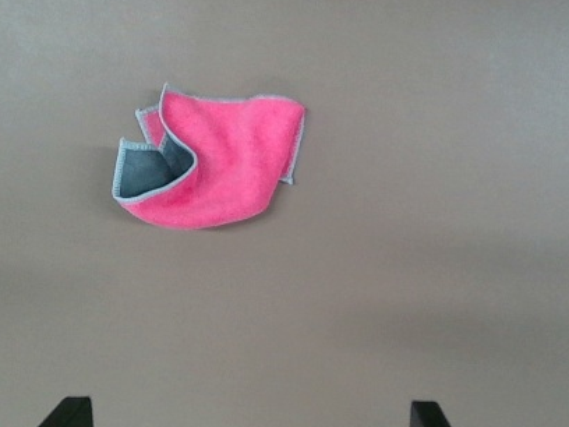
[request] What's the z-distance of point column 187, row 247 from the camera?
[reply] Close to 570 mm.
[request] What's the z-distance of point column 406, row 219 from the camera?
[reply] Close to 561 mm.
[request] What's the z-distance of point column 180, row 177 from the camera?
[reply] Close to 516 mm.
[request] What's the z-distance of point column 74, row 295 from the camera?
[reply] Close to 578 mm.
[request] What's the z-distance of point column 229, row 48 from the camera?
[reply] Close to 534 mm.
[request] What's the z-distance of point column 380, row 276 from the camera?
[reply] Close to 571 mm.
